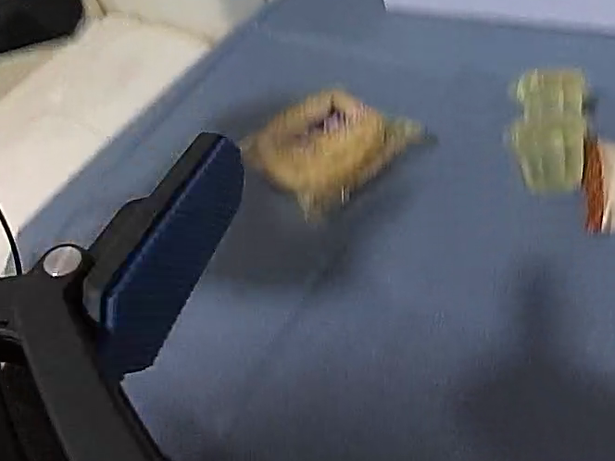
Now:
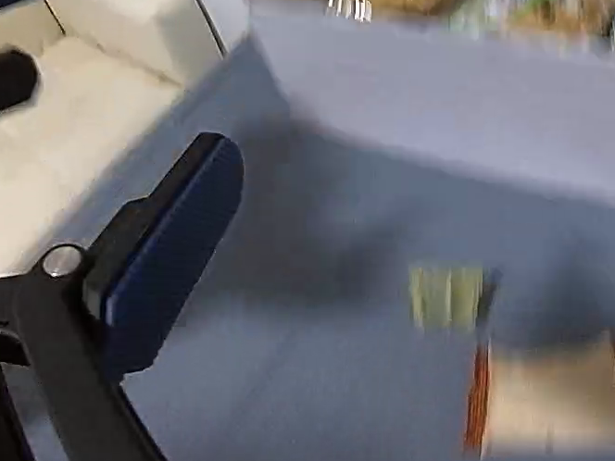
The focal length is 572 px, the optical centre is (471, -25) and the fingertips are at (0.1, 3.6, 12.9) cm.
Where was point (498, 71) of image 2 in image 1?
out of view
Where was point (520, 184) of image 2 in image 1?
[604, 30]
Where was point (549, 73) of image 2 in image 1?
out of view
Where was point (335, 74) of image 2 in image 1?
out of view
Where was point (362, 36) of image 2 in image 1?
out of view
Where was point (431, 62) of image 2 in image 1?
out of view
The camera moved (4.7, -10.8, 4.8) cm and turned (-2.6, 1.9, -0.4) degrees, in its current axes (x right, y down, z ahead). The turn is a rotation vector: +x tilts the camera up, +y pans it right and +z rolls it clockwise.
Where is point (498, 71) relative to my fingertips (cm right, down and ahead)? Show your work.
In image 1: out of view, so can't triangulate
Depth ≈ 28.2 cm
Right of the camera = (x - centre x) * depth / focal length = (498 - 471) * 28.2 / 572 = 1.3 cm
Down from the camera = (y - centre y) * depth / focal length = (71 - (-25)) * 28.2 / 572 = 4.7 cm
Offset = (right, down, depth) - fingertips = (1.3, 4.7, 28.2) - (0.1, 3.6, 12.9) = (1.2, 1.1, 15.3) cm
Between the fingers? no
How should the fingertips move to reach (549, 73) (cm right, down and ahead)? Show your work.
In image 1: out of view, so can't triangulate
Depth ≈ 26.9 cm
Right of the camera = (x - centre x) * depth / focal length = (549 - 471) * 26.9 / 572 = 3.7 cm
Down from the camera = (y - centre y) * depth / focal length = (73 - (-25)) * 26.9 / 572 = 4.6 cm
Offset = (right, down, depth) - fingertips = (3.7, 4.6, 26.9) - (0.1, 3.6, 12.9) = (3.6, 1.0, 14.0) cm
Between the fingers? no
